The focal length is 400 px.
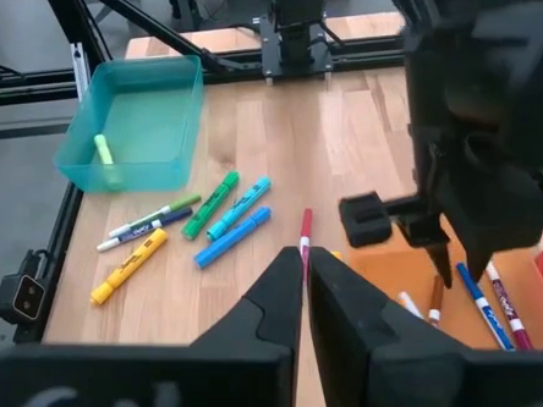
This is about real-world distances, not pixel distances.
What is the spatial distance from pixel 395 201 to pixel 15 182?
197.6 centimetres

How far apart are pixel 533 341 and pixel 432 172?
0.264 meters

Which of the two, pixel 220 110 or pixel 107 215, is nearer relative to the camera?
pixel 107 215

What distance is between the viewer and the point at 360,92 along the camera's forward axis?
695 millimetres

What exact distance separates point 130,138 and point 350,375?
665mm

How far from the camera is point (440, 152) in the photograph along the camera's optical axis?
0.270 m

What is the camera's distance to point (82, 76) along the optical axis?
0.685 metres

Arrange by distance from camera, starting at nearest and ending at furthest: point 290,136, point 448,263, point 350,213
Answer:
point 350,213 < point 448,263 < point 290,136

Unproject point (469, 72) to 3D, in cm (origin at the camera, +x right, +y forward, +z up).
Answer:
(10.3, 20.9, 6.9)

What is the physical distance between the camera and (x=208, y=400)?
0.035m

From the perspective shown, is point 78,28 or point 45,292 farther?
point 78,28

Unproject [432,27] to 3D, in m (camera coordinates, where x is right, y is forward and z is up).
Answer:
(0.090, 0.223, 0.099)

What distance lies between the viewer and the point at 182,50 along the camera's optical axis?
72.1 cm

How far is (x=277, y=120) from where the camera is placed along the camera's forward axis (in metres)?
0.669

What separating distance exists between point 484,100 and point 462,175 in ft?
0.255

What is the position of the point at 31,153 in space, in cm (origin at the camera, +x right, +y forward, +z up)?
(-117.8, 193.9, 24.6)

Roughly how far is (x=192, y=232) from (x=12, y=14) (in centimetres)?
321.3

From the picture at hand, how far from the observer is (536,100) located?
185 millimetres

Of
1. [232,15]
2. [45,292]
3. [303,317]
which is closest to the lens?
[303,317]

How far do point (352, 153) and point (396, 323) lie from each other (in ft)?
1.844

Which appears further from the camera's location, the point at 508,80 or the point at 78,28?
the point at 78,28

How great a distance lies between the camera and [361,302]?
0.073m

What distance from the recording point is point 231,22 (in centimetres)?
220.6
